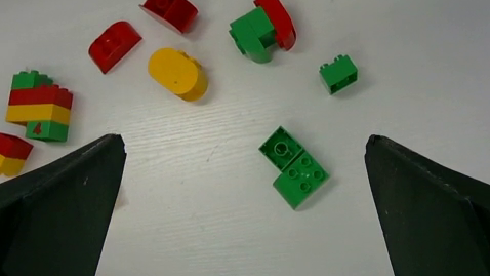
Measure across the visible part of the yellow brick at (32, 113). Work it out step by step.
Actual size ≈ 7.1 cm
Opposite edges: (6, 113), (70, 114)
Apparent size = √((70 - 6)² + (114 - 113)²) = 64 px
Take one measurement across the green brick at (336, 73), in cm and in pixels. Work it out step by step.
Actual size ≈ 3.2 cm
Opposite edges: (324, 81), (354, 64)
Apparent size = √((354 - 324)² + (81 - 64)²) = 34 px
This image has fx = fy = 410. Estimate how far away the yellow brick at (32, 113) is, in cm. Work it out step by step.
Depth = focal length × actual size / apparent size = 410 × 7.1 / 64 = 45.5 cm
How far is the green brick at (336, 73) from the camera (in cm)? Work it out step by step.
Depth = focal length × actual size / apparent size = 410 × 3.2 / 34 = 38.6 cm
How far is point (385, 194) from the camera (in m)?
0.127
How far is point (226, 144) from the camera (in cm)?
41.8
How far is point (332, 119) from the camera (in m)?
0.398
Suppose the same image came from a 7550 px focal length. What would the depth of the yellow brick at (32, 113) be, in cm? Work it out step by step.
Depth = focal length × actual size / apparent size = 7550 × 7.1 / 64 = 837.6 cm
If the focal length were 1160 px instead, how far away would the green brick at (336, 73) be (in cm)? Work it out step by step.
Depth = focal length × actual size / apparent size = 1160 × 3.2 / 34 = 109.2 cm
